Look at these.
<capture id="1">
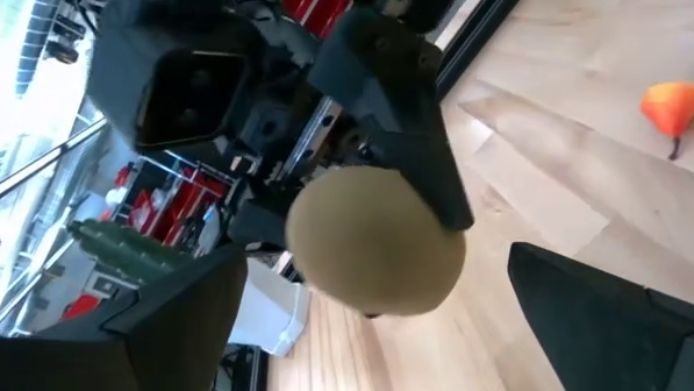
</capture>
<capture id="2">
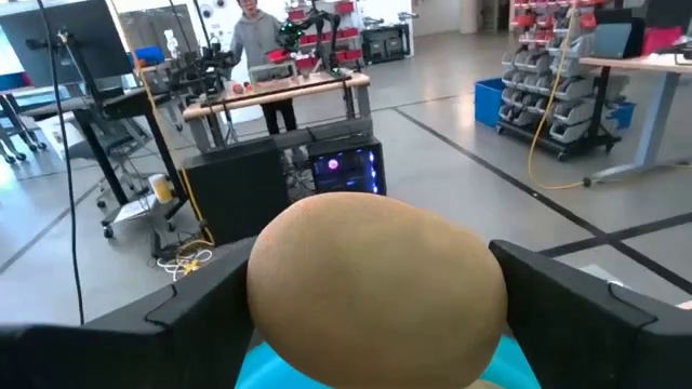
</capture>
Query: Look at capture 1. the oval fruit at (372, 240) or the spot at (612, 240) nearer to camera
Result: Pretty sure it's the oval fruit at (372, 240).
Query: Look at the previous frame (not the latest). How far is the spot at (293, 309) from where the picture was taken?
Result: Roughly 0.61 m from the viewpoint.
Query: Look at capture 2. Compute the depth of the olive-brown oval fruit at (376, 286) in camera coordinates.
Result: Roughly 0.08 m.
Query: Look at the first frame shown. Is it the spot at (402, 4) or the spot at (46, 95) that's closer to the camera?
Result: That's the spot at (402, 4).
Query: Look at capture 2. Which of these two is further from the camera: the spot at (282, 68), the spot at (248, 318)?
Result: It's the spot at (282, 68).
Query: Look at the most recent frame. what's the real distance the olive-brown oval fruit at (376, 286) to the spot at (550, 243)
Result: It's about 2.17 m.
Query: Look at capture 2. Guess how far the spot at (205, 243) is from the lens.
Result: The camera is 2.32 m from the spot at (205, 243).
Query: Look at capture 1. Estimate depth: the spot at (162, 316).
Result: The camera is 0.07 m from the spot at (162, 316).
